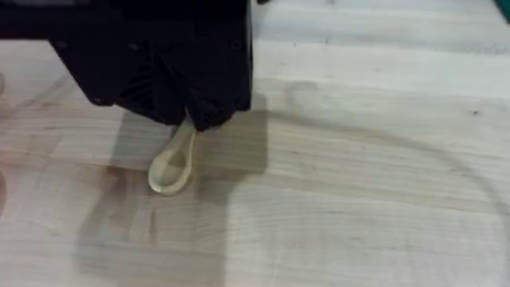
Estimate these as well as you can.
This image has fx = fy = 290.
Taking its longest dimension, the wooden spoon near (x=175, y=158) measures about 47 mm.
